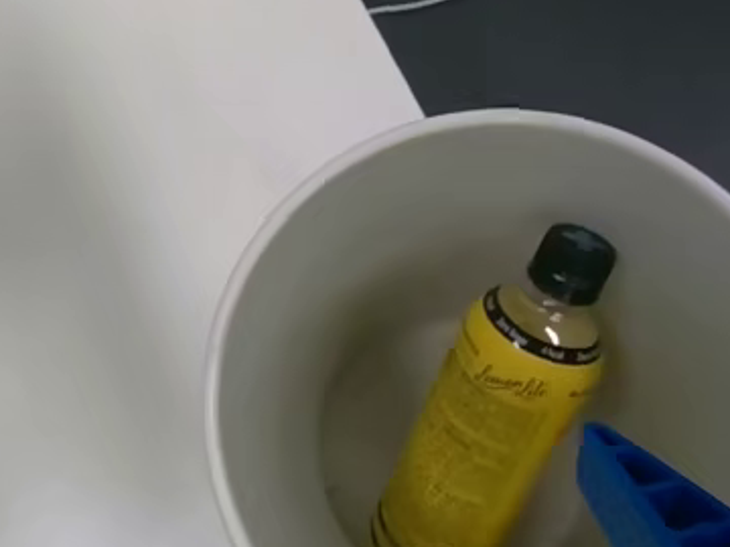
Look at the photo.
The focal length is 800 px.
To drag the black cap at (566,262) away from the centre of the photo, which way should it be pulled, right or left? right
Facing the same way as the lens, would the bottle at (516,373) be off to your left or right? right
Suppose the bottle at (516,373) exactly fills one box and the black cap at (566,262) exactly fills another. Which box holds the black cap at (566,262), the smaller box or the bigger box? the smaller box
